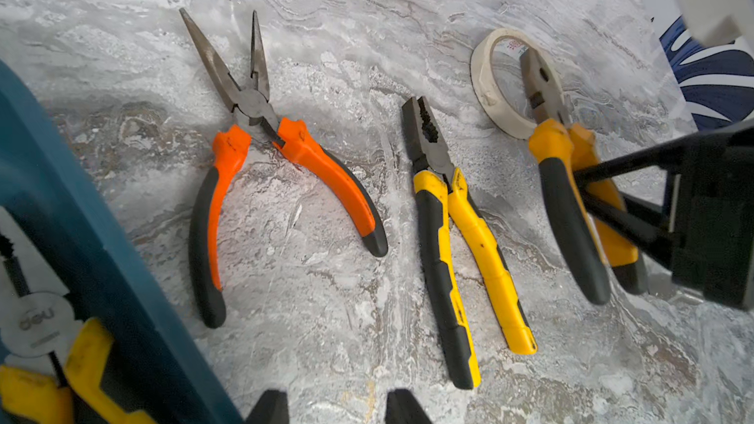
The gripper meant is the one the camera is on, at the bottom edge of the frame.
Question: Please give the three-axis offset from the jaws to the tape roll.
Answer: Right: 5.6 inches, up: 1.4 inches, forward: 8.4 inches

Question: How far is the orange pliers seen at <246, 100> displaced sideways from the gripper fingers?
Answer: Left: 1.9 inches

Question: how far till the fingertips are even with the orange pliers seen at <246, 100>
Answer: Roughly 4.8 inches

